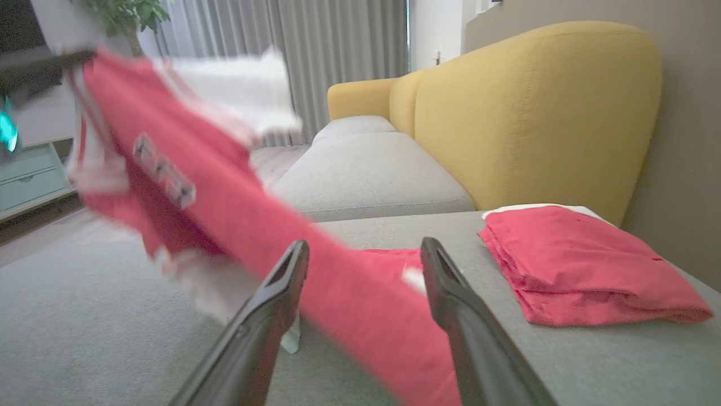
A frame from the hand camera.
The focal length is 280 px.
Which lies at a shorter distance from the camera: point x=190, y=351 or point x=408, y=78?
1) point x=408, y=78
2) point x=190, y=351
2)
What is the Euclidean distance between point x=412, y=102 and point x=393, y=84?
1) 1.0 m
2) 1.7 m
1)
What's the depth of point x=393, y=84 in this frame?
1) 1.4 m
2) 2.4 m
2)
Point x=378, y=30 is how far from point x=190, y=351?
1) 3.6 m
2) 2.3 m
1)
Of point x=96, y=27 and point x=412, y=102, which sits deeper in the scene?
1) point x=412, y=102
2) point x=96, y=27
2)
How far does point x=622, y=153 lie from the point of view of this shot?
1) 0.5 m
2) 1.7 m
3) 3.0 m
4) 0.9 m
1)
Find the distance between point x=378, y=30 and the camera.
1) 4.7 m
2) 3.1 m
2)
